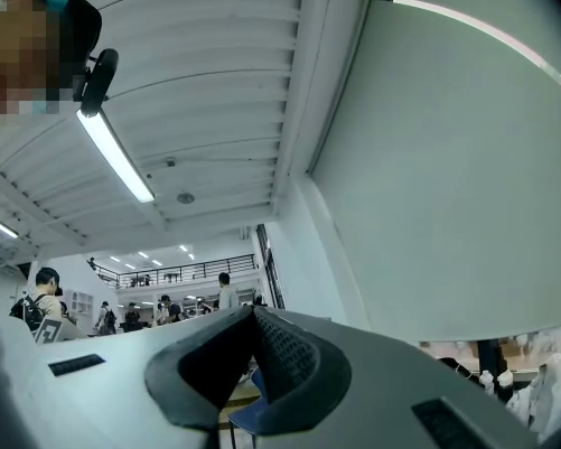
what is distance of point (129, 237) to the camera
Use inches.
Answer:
I'd estimate 83.4in.
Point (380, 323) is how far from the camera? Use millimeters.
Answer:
I'd estimate 1139mm.
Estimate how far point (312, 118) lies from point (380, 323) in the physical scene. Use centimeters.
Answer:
About 175.2cm.
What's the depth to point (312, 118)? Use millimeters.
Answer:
Roughly 1337mm.
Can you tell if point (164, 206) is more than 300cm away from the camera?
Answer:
no
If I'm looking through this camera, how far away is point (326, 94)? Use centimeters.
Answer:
114.9cm or so.
